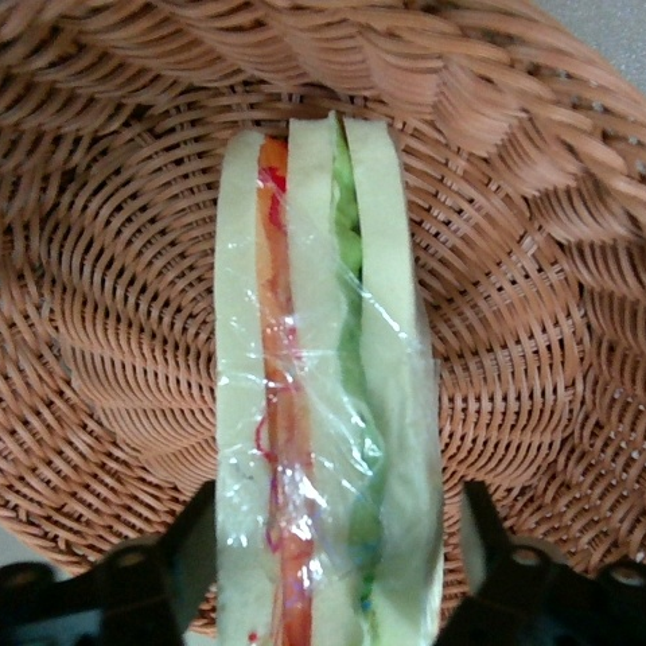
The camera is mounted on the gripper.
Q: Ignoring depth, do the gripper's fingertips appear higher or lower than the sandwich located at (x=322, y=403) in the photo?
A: lower
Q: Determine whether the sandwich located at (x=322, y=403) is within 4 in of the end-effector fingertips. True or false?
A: true
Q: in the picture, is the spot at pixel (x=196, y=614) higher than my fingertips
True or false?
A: false
